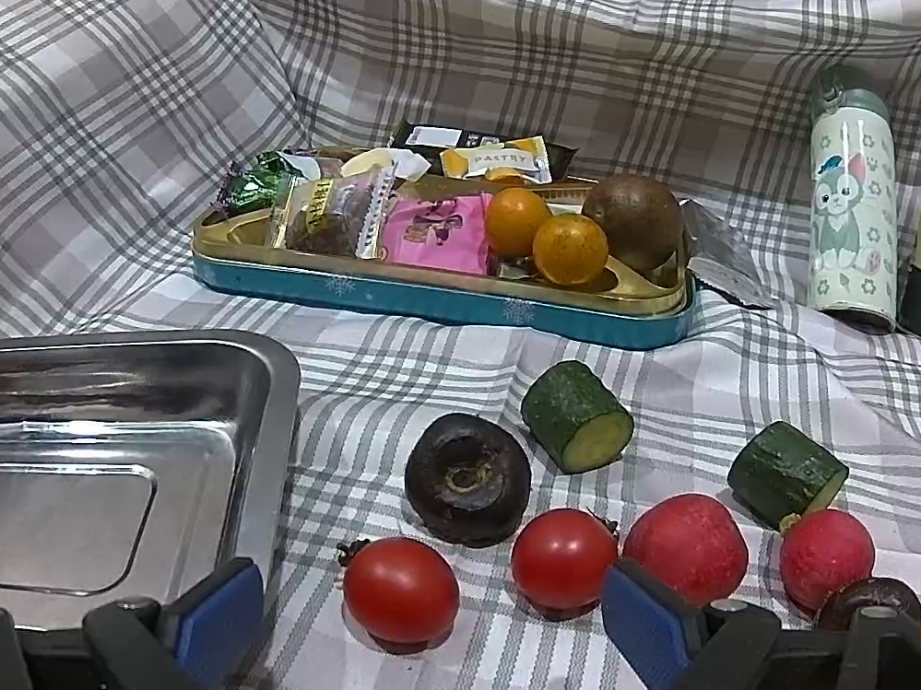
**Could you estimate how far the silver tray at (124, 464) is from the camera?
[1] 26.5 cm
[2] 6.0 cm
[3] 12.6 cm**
1

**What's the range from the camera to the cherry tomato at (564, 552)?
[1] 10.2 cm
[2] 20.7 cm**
2

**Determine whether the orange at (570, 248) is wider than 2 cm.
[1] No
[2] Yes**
2

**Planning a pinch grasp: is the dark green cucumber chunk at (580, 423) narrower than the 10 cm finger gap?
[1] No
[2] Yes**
2

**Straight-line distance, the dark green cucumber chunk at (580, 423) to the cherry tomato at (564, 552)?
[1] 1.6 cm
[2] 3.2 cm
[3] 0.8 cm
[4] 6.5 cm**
4

